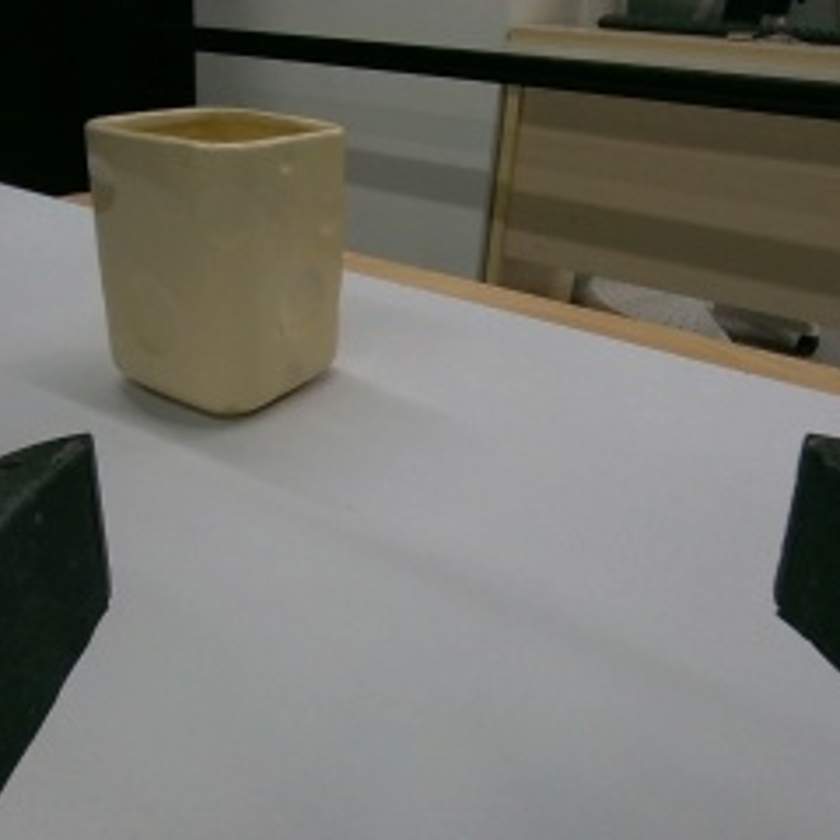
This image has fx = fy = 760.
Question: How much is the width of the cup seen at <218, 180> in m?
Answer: 0.097 m.

